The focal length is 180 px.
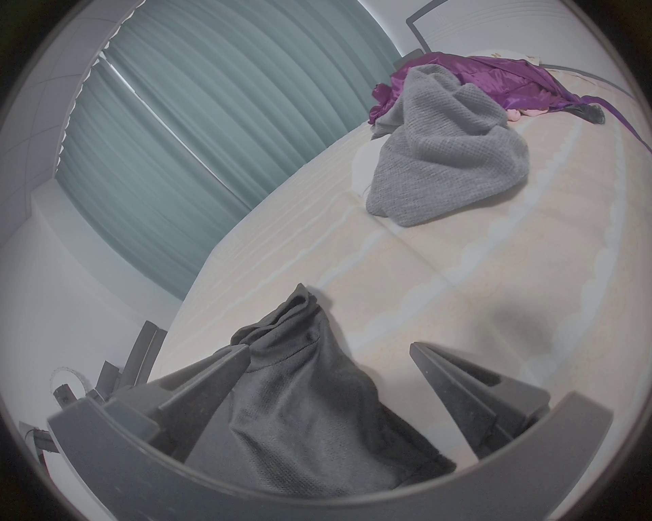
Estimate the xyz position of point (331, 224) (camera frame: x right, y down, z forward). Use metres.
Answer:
(0.008, -0.049, 0.237)

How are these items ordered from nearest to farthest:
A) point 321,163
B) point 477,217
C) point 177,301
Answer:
point 477,217 < point 321,163 < point 177,301

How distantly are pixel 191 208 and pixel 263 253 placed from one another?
4.792ft

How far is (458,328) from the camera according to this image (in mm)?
80

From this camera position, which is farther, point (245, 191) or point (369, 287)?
point (245, 191)

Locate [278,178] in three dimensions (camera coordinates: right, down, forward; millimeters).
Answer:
(-361, -620, 1233)

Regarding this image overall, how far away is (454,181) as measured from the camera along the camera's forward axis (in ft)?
0.375

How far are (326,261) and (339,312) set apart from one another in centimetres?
6.9

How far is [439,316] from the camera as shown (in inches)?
3.60

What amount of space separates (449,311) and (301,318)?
0.101 metres

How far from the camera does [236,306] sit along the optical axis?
270 millimetres

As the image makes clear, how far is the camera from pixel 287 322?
0.419 feet

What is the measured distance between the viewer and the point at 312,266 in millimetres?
202

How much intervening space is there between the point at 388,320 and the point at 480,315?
0.187 feet

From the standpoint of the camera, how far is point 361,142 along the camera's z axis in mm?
486

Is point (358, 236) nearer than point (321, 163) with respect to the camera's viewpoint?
Yes

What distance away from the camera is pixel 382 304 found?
12.0cm

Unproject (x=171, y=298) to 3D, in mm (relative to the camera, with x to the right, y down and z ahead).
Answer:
(-1947, 480, 1750)

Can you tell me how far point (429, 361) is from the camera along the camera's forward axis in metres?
0.068

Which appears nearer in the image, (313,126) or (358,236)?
(358,236)

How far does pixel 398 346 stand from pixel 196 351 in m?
0.362

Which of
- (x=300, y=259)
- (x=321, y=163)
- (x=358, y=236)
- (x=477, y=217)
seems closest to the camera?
(x=477, y=217)

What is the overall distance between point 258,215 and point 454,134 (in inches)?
29.82
